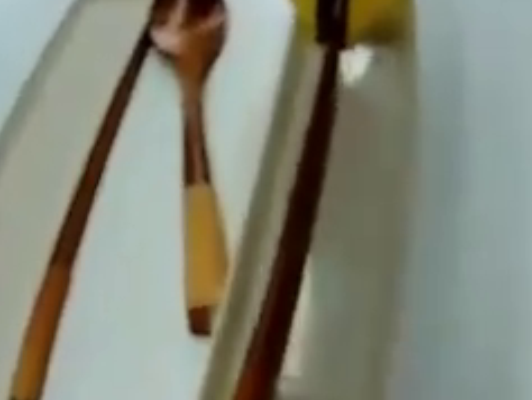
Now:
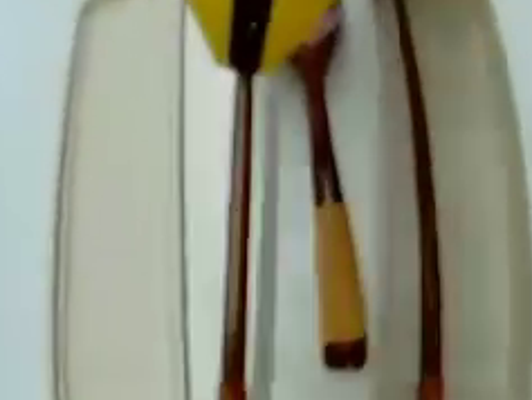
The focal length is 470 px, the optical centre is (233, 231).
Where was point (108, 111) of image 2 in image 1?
[66, 82]
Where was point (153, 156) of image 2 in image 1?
[85, 124]
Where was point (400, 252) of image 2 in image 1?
[263, 253]
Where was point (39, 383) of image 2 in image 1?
out of view
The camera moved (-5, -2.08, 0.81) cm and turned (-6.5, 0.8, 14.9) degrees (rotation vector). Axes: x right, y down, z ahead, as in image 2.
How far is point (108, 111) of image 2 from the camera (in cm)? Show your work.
In image 1: (66, 82)
Lens distortion: too large to triangulate
Depth ≈ 19.7 cm
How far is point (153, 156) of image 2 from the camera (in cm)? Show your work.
In image 1: (85, 124)
Lens distortion: too large to triangulate
Depth ≈ 18.6 cm
